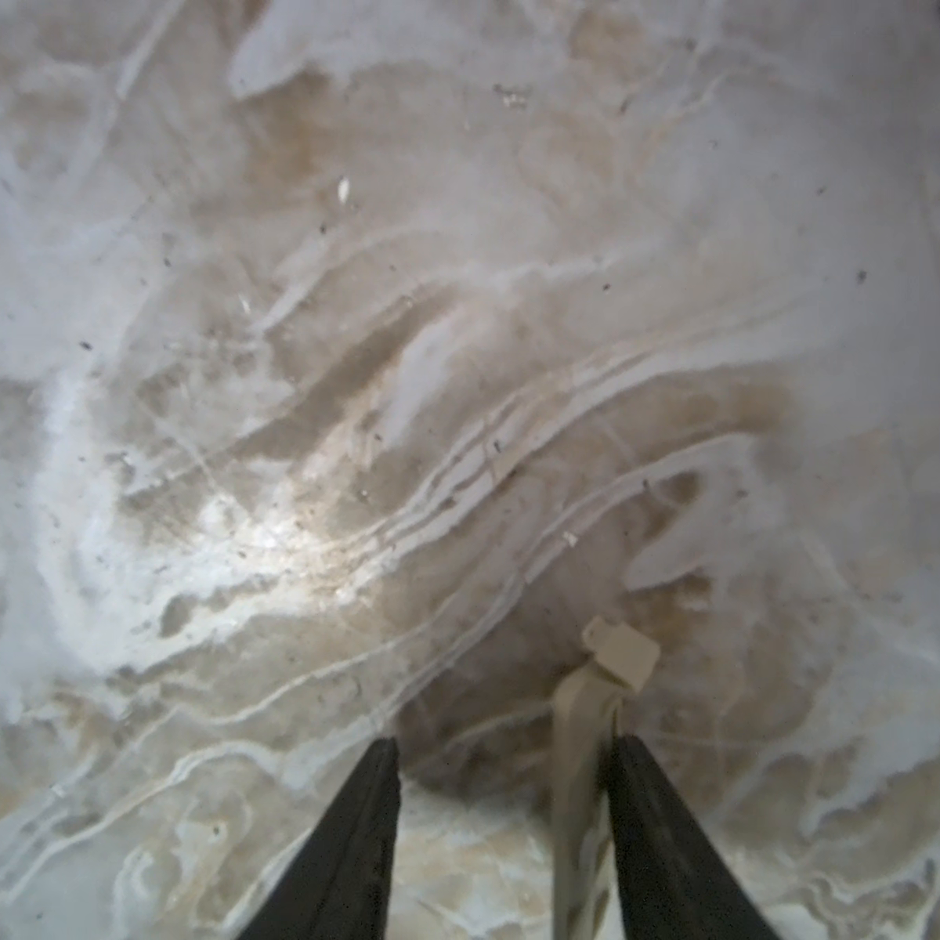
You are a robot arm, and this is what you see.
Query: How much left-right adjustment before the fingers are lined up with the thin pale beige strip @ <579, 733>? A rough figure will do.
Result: 14 mm right
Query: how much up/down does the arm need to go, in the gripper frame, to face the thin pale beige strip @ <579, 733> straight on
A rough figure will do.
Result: 6 mm up
